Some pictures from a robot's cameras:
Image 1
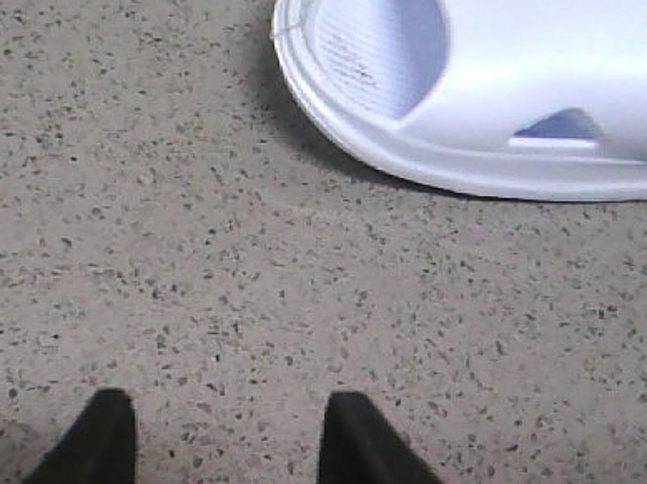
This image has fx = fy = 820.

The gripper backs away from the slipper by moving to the left.
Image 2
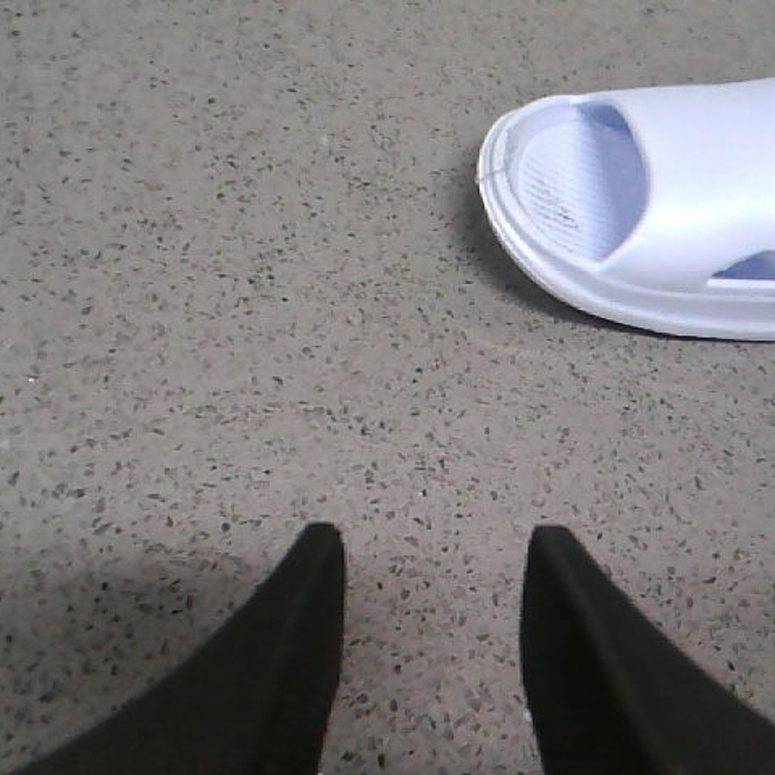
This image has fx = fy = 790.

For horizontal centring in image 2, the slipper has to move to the left.
